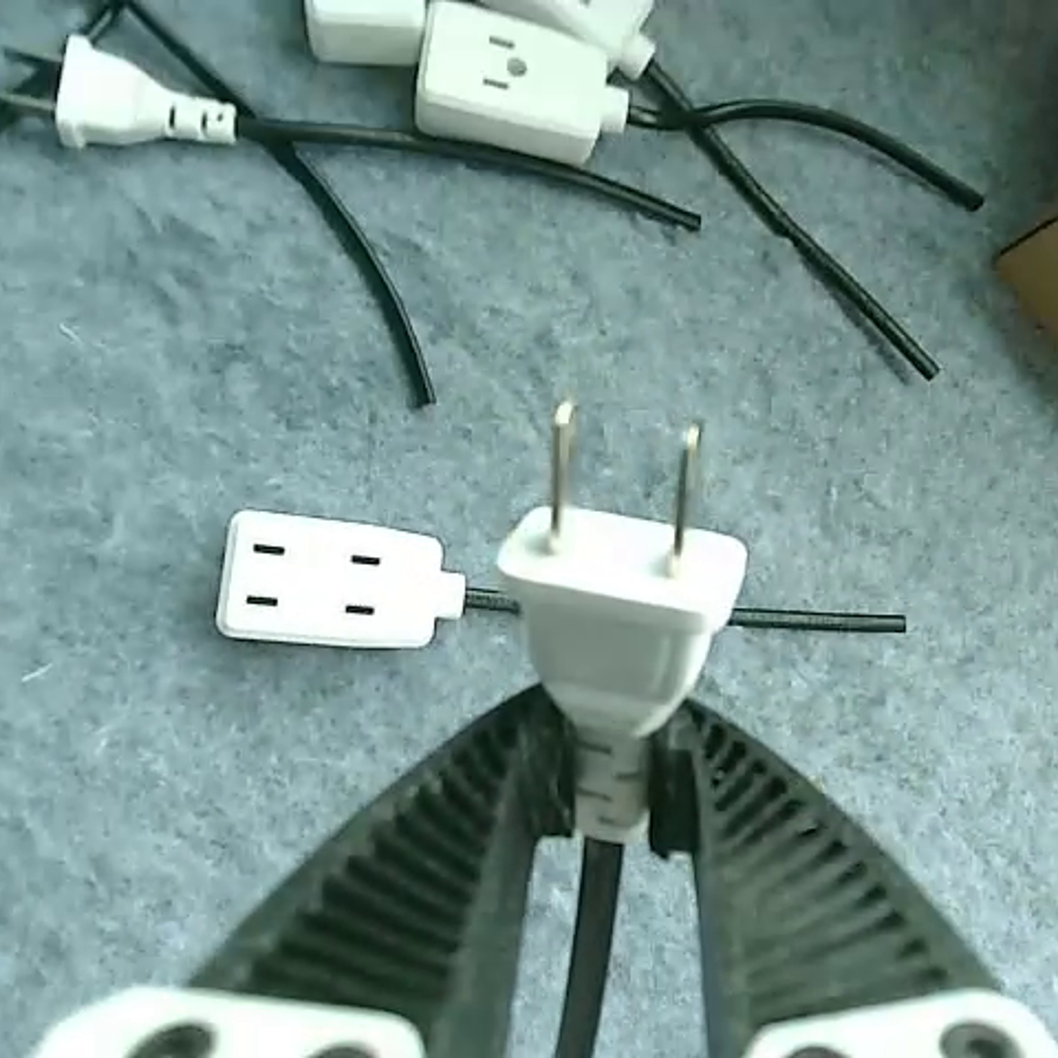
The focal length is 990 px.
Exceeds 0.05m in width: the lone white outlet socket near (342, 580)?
no
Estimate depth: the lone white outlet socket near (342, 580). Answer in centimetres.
I'd say 23.5cm.
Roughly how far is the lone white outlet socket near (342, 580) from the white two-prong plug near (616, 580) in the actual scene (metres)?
About 0.155m, straight-line.
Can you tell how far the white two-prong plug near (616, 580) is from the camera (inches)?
It's about 3.8in away.
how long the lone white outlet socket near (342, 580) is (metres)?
About 0.056m.
